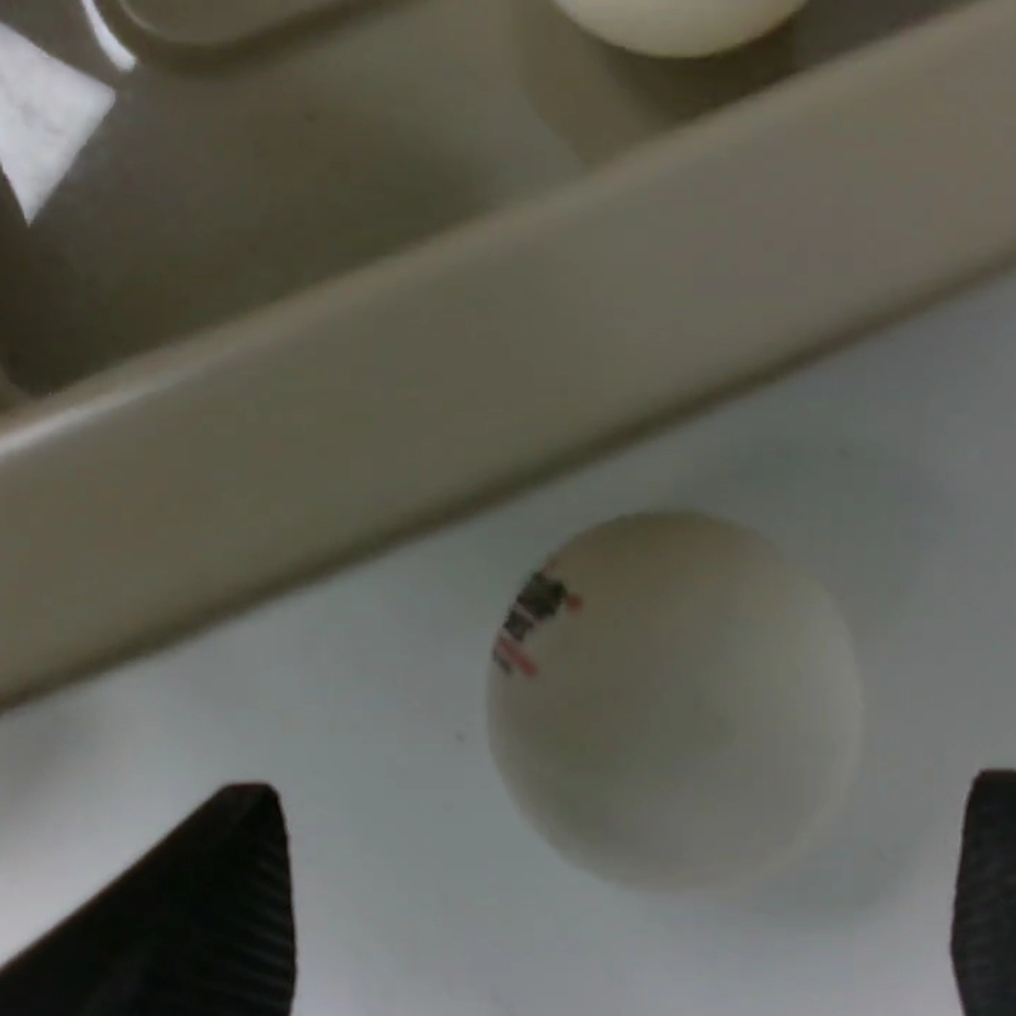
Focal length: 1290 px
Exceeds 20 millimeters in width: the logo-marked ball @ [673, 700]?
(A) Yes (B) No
A
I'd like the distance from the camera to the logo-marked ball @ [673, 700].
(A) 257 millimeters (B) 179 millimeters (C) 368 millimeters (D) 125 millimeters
D
